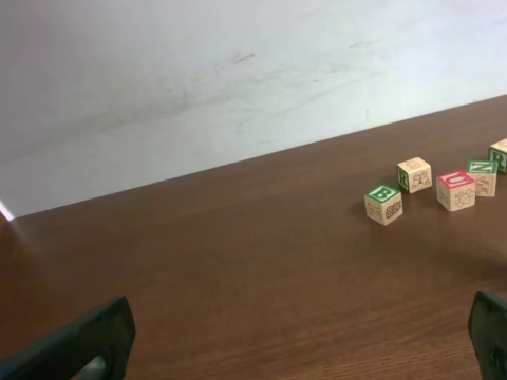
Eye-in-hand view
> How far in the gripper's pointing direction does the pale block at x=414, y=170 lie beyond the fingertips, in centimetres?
The pale block at x=414, y=170: 30.8 centimetres.
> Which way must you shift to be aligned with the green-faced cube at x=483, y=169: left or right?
Right for the green-faced cube at x=483, y=169.
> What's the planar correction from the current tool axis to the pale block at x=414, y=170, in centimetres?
To center the pale block at x=414, y=170 on the tool axis, the gripper moves 13.2 centimetres to the right and 8.6 centimetres down.
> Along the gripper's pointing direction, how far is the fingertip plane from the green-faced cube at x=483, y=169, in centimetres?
28.0 centimetres ahead.
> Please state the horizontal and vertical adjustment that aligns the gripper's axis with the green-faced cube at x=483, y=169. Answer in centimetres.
Go 19.9 centimetres to the right and 7.3 centimetres down.
